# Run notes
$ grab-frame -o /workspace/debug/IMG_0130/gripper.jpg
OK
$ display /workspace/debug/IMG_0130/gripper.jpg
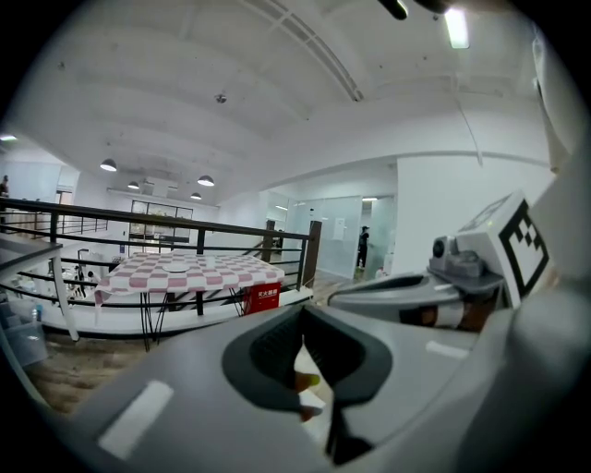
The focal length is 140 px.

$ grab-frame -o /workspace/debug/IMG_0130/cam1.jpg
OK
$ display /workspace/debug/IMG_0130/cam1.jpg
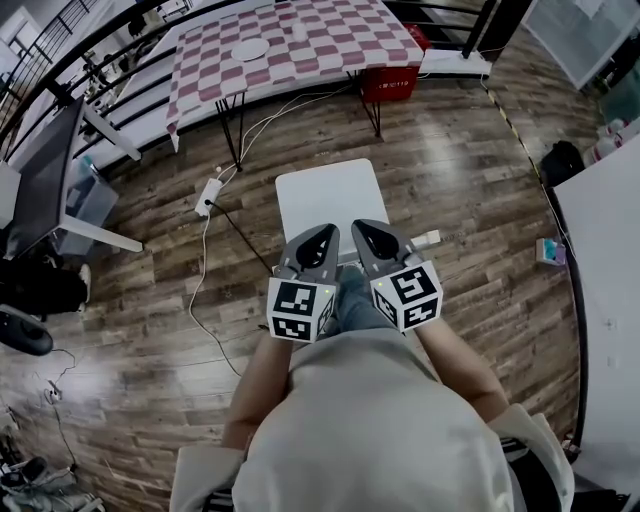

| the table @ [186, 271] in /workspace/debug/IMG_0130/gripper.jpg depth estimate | 0.62 m |
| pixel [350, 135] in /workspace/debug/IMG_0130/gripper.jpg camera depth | 1.86 m |
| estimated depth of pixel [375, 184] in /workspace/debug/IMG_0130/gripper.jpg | 3.25 m |
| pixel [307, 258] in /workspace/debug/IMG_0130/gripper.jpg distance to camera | 2.29 m |
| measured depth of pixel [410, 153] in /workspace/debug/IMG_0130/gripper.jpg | 1.29 m |
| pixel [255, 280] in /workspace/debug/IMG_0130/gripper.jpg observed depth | 0.78 m |
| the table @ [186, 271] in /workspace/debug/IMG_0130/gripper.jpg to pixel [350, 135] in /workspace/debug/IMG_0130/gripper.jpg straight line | 2.61 m |
